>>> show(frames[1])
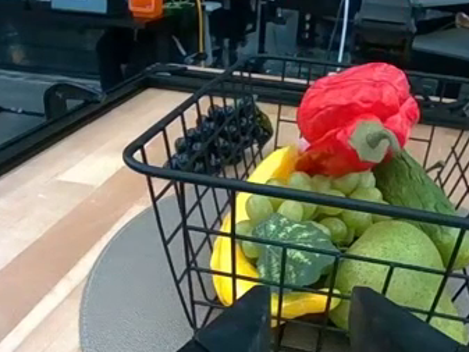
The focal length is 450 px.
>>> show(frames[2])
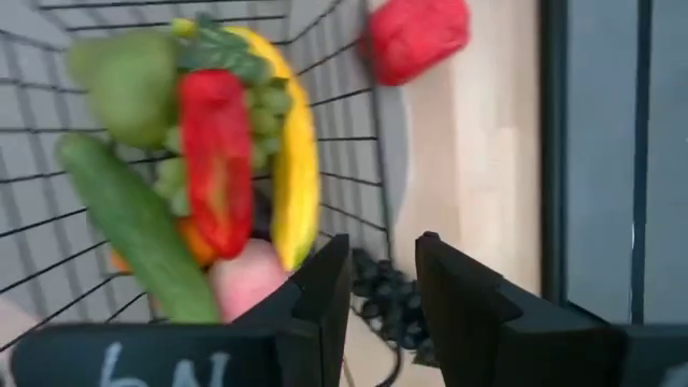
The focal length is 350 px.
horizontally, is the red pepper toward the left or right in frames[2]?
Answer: left
